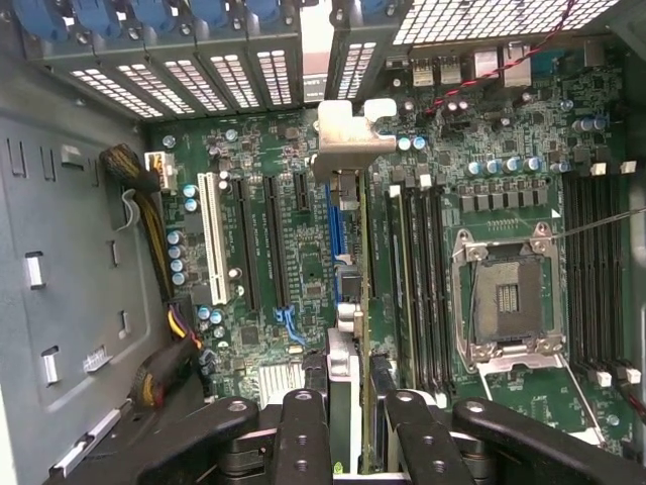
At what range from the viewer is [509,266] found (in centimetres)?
27.5

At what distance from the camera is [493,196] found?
26.7cm

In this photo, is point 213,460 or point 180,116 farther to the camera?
point 180,116

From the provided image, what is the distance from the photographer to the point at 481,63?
0.24m

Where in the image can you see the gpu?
(347, 333)

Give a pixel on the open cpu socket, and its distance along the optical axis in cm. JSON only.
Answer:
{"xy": [505, 295], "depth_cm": 27.7}

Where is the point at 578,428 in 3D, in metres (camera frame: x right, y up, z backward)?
(0.188, -0.133, -0.288)

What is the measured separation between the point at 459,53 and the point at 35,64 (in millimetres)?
223

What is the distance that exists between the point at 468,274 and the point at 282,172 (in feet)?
0.48

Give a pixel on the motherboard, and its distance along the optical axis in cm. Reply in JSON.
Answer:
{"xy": [294, 254], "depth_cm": 27.2}

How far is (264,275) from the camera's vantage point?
27.2cm

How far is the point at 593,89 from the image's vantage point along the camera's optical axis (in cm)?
27.0

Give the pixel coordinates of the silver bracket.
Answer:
(347, 136)

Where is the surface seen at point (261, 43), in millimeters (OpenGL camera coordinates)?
(-25, 83, -162)

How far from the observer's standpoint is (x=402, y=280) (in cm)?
27.1

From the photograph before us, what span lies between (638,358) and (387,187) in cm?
21.8

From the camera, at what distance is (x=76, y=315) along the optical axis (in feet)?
0.57

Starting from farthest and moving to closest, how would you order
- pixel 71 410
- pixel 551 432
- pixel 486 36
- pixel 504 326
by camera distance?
1. pixel 504 326
2. pixel 486 36
3. pixel 71 410
4. pixel 551 432

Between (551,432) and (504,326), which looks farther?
(504,326)

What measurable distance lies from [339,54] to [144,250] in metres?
0.17

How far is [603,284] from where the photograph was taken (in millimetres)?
277
